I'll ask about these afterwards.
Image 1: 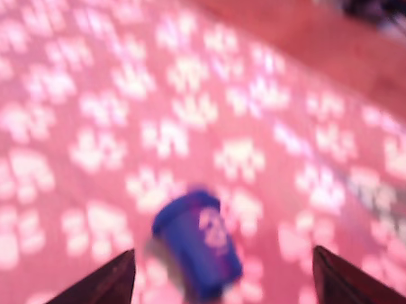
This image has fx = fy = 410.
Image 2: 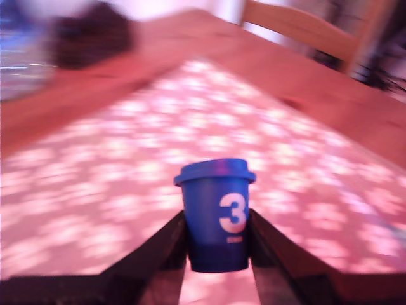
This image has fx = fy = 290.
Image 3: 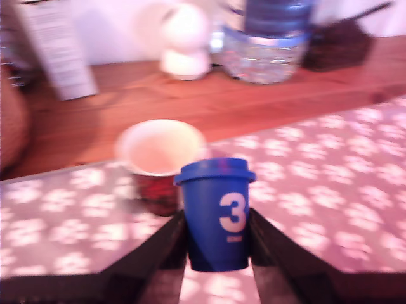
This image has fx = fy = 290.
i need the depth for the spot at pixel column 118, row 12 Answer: 19.5 inches
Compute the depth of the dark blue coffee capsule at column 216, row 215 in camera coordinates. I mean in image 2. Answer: 4.2 inches
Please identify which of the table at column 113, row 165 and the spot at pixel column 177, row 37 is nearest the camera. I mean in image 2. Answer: The table at column 113, row 165
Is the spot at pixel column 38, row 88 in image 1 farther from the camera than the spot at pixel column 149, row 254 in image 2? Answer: Yes
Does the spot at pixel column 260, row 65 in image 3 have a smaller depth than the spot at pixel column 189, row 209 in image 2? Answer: No
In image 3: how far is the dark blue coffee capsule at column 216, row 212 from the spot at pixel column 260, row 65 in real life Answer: 16.4 inches
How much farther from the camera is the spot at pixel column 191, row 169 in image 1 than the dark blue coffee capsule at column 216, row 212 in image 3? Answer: 5.1 inches
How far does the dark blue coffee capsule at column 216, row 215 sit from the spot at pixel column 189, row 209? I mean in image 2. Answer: 0.5 inches
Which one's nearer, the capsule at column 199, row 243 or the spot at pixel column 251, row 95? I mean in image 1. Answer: The capsule at column 199, row 243
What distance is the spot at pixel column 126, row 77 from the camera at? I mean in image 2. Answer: 18.4 inches
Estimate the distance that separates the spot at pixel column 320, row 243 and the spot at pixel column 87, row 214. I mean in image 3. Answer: 9.5 inches
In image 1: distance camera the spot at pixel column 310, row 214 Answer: 9.0 inches
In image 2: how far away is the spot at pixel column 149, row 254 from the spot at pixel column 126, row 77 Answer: 16.5 inches
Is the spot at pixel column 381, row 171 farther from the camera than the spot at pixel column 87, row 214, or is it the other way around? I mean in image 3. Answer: The spot at pixel column 381, row 171
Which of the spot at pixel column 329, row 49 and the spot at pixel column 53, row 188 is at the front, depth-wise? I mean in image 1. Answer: The spot at pixel column 53, row 188
